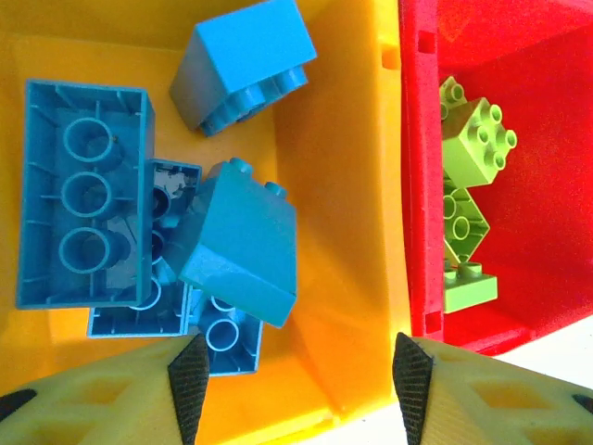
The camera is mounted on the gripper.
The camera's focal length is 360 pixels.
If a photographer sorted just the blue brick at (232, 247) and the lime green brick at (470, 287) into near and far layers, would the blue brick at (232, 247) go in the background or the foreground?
the foreground

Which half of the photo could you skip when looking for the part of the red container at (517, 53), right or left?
left

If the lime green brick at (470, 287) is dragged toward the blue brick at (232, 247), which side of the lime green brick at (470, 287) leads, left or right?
left

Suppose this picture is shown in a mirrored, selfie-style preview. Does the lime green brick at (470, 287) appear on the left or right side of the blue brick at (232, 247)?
left

